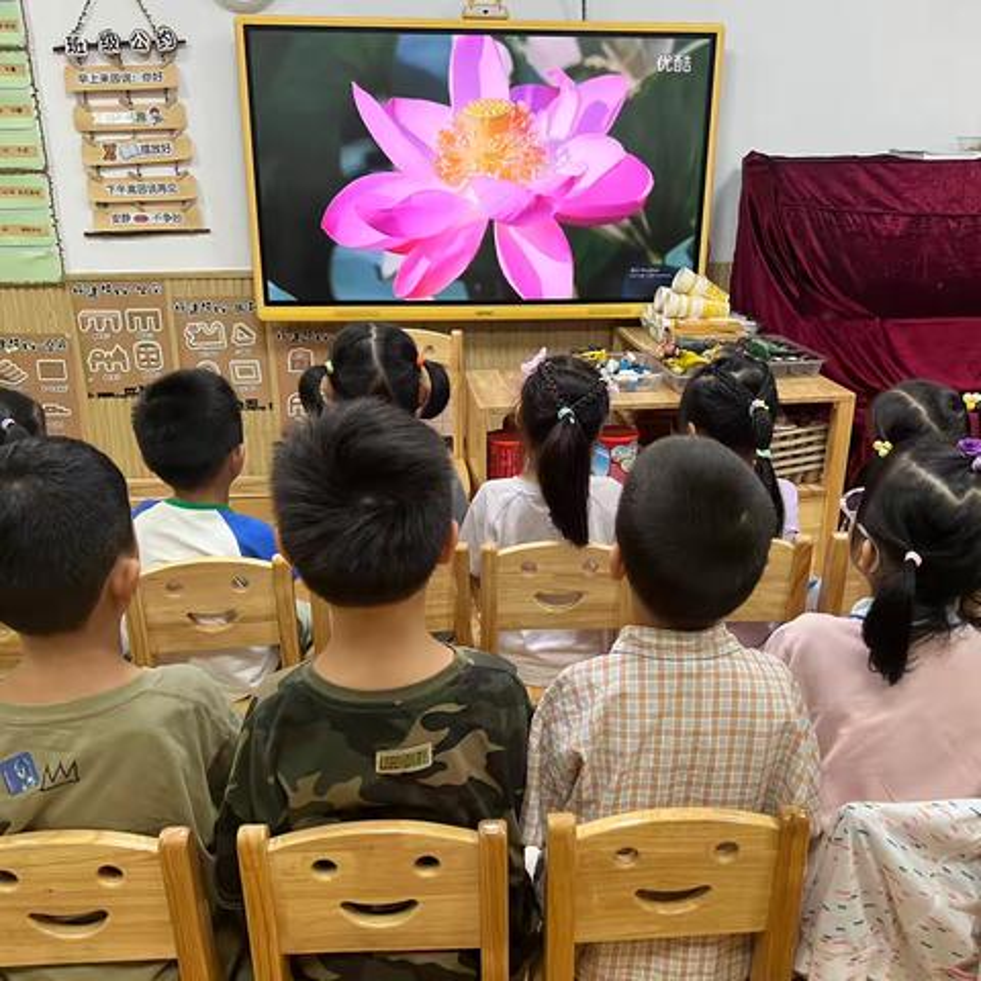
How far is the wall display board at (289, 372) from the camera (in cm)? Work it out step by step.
Edges: (284, 325), (281, 427)
True size ≈ 36.2 cm
Size in pixels = √((284 − 281)² + (427 − 325)²) = 102 px
Focal length ≈ 950 px
Distance from the camera = focal length × true size ÷ size in pixels = 950 × 36.2 ÷ 102 = 337.2 cm
